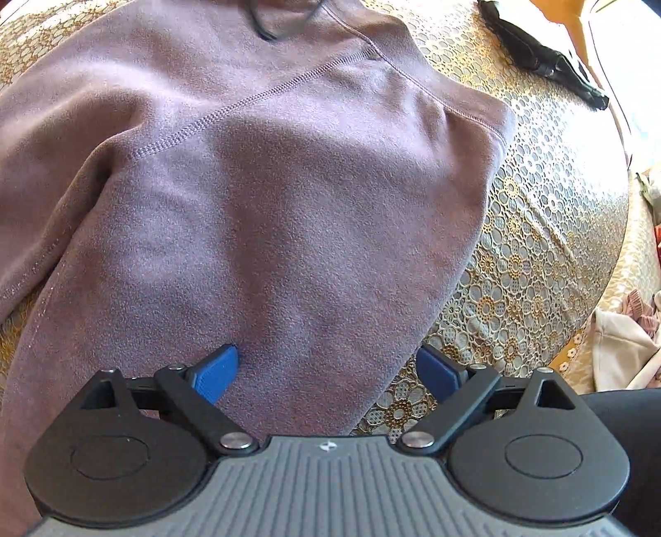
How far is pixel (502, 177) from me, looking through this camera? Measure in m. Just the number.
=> 0.227
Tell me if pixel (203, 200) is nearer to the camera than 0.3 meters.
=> Yes.
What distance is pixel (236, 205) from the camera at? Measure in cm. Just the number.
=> 14.6
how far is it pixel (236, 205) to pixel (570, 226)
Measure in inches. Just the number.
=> 12.7
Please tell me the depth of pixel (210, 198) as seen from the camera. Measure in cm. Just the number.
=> 14.2
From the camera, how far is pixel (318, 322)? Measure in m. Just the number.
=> 0.148
